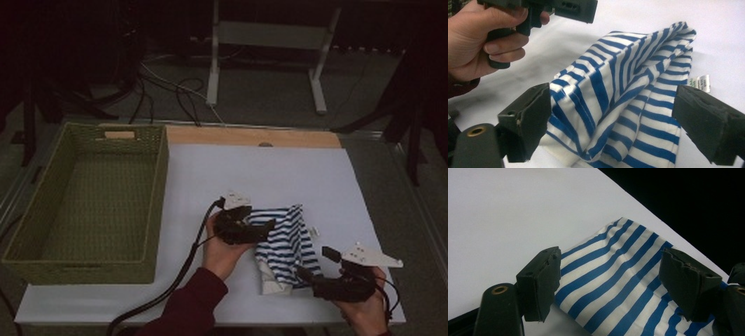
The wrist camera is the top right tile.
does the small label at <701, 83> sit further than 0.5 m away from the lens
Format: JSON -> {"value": false}
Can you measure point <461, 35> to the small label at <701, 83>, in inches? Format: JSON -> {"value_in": 10.8}
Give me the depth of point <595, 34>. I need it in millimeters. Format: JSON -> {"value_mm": 313}
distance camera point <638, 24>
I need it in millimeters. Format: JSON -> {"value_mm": 308}
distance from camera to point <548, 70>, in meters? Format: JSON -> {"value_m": 0.270}
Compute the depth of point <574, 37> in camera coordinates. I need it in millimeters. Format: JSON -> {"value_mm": 320}
